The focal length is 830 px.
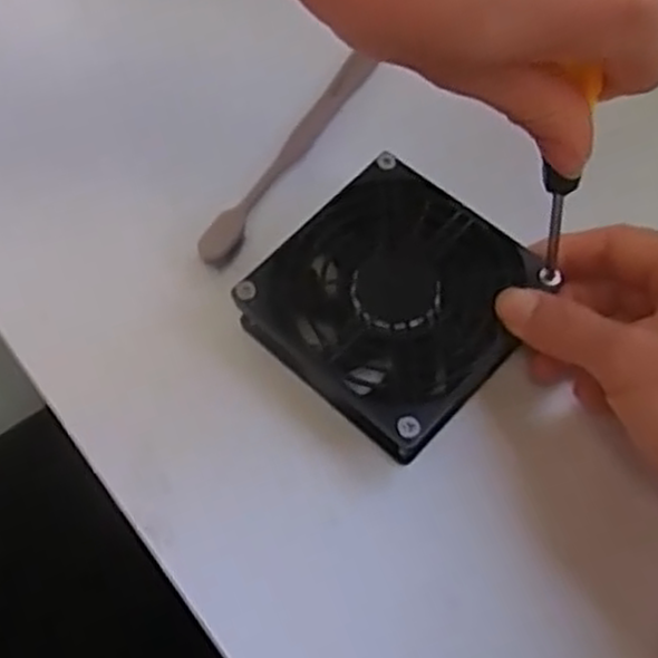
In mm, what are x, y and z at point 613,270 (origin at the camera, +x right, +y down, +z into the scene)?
(106, -22, 316)

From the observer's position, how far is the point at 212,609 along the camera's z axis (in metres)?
0.301

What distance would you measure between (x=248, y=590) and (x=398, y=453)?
0.076 metres

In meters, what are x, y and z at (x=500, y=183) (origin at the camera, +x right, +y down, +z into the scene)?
(0.098, -0.083, 0.482)

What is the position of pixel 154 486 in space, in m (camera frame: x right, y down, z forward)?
(-0.068, 0.061, 0.321)

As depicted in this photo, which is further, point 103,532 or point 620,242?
point 103,532

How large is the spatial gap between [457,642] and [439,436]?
75 millimetres

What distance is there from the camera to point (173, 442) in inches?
13.01

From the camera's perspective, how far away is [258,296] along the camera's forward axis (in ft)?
1.063

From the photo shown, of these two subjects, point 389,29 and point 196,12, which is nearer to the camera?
point 389,29

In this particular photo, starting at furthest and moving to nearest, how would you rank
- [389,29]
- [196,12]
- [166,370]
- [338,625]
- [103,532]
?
1. [103,532]
2. [196,12]
3. [166,370]
4. [338,625]
5. [389,29]

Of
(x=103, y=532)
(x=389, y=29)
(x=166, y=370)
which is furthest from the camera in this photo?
(x=103, y=532)

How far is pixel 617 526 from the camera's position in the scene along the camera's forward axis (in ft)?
1.011

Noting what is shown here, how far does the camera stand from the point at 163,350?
0.349 metres

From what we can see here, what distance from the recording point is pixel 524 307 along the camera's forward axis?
1.008 feet

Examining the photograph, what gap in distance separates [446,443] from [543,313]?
0.210ft

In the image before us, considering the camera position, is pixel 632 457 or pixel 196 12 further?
pixel 196 12

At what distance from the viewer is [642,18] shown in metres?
0.199

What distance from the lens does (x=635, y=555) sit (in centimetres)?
30.2

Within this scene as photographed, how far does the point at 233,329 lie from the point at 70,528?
0.786 feet

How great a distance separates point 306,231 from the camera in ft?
1.104

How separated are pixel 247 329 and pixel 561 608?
16.0 centimetres

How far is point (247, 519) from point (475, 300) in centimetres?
12.0
